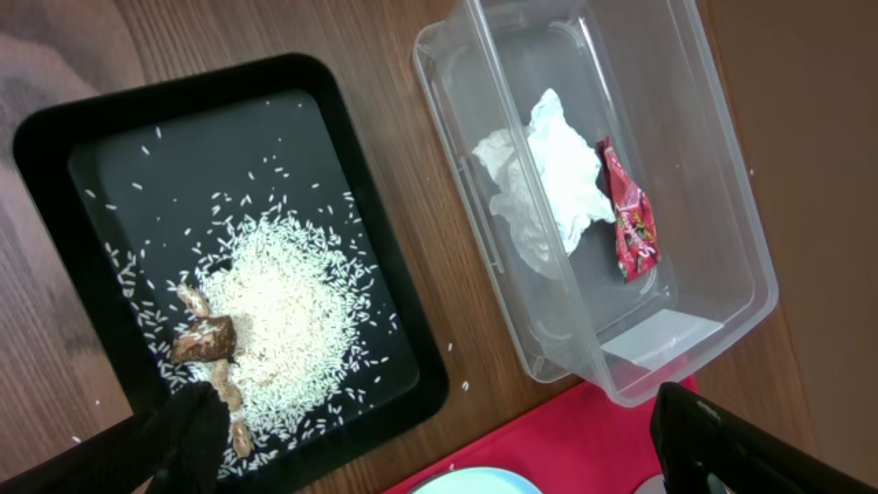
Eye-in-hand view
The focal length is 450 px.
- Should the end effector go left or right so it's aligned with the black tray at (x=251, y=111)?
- Left.
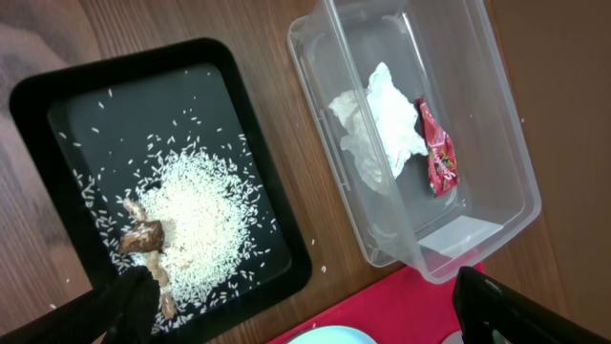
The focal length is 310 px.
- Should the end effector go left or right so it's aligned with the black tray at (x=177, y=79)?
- Left.
